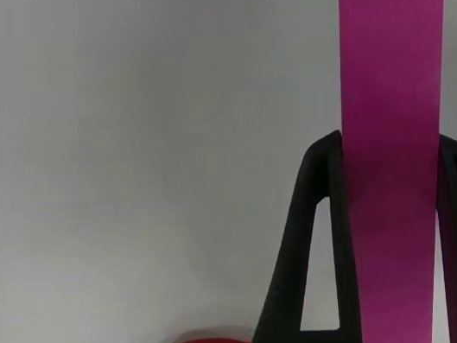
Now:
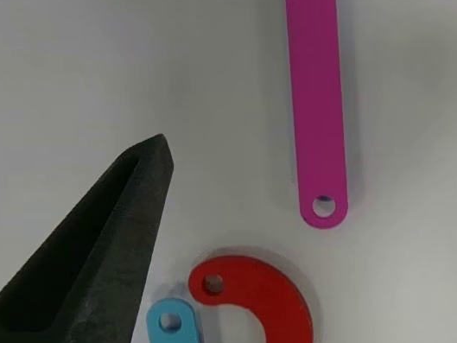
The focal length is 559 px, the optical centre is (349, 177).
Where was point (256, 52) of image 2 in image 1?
[216, 50]
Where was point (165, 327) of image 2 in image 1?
out of view
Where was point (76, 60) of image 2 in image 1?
out of view
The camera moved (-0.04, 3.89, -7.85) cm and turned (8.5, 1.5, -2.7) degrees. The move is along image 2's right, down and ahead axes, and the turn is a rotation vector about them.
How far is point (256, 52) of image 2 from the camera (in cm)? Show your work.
Same point in image 1: (216, 50)
Lens distortion: small
Corrected for the turn = (216, 50) rotated by (-8.5, -1.5, 2.7) degrees = (208, 128)
Disparity in y = 128 - 52 = 76 px
Pixels from centre = 128 - 177 = -49 px
Depth = (focal length · move down - pixels from centre · move ahead) / disparity = (559 · 3.89 - (-49) · (-7.85)) / 76 = (2174.51 - 384.65) / 76 = 1789.86 / 76 = 23.6 cm
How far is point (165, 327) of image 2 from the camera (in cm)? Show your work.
Same point in image 1: out of view, so can't triangulate
Depth by eye ≈ 23.5 cm
